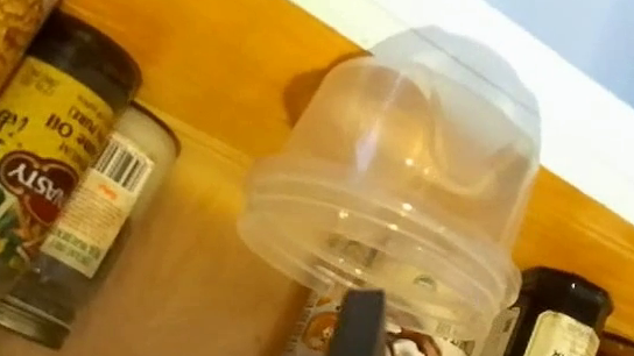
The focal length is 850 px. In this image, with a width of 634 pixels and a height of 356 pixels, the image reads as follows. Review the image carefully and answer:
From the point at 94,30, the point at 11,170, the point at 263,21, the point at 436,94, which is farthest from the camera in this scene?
the point at 94,30

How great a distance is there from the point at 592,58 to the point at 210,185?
37.6 cm

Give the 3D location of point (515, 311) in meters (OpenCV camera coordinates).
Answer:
(0.111, 0.074, 0.463)

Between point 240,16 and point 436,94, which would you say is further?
point 240,16

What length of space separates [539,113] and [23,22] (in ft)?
0.73

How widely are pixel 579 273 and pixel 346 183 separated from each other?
20.5cm

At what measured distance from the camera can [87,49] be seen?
0.44 metres

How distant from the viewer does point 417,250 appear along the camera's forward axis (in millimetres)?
293

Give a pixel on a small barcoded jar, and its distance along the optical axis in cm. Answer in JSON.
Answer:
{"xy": [104, 211], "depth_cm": 49.3}

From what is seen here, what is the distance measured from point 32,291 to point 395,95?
252 millimetres

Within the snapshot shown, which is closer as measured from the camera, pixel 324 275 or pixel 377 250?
pixel 377 250

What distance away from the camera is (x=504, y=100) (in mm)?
352

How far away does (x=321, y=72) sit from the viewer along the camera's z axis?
0.37 meters

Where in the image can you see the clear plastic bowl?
(417,142)

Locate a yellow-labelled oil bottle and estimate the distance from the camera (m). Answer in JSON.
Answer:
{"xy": [29, 164], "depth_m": 0.416}

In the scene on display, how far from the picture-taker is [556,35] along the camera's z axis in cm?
74.5

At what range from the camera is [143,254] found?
0.57 meters

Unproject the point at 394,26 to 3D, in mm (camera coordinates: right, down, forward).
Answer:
(31, -60, 342)

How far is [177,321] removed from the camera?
0.57 meters

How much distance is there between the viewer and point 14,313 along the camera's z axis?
0.47 m
